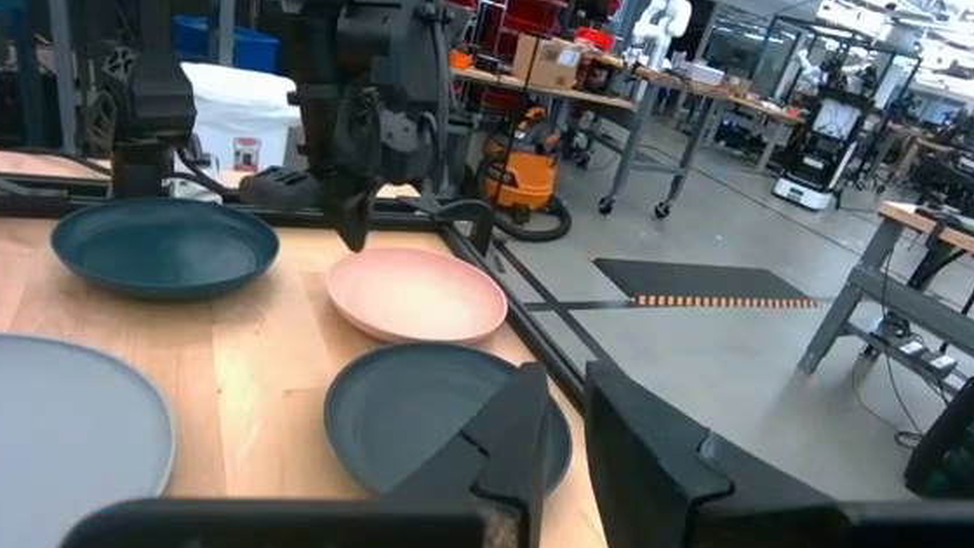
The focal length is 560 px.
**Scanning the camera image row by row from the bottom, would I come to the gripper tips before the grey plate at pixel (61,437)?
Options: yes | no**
no

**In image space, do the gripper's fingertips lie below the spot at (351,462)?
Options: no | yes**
no

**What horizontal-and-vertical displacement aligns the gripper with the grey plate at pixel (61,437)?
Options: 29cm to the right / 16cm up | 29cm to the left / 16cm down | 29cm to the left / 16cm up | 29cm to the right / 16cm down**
29cm to the left / 16cm down

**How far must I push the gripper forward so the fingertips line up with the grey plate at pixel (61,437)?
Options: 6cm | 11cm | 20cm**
20cm

